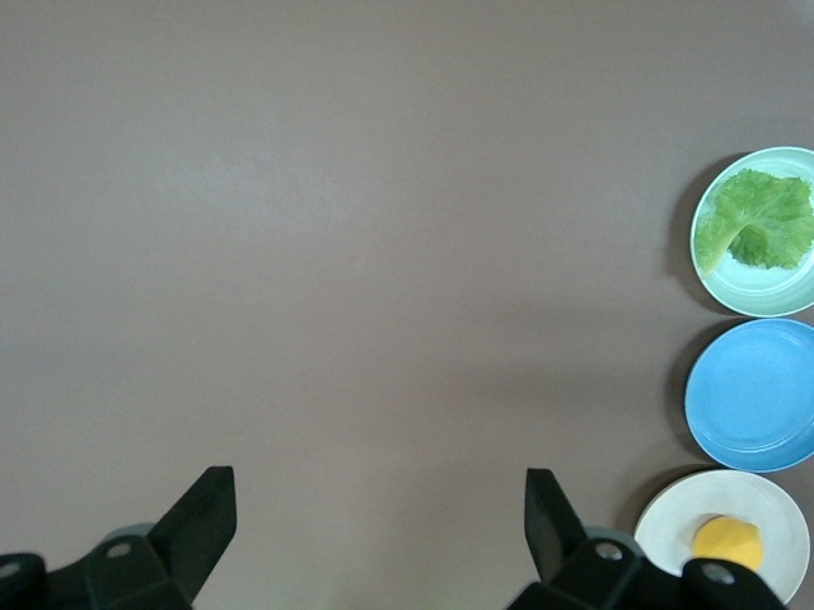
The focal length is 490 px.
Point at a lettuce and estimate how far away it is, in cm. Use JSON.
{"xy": [761, 216], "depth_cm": 57.3}
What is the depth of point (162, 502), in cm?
65.4
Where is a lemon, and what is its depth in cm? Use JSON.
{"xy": [730, 539], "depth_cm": 61.3}
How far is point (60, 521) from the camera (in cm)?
65.8
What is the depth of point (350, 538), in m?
0.659
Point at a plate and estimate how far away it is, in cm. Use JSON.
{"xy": [751, 384], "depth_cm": 61.8}
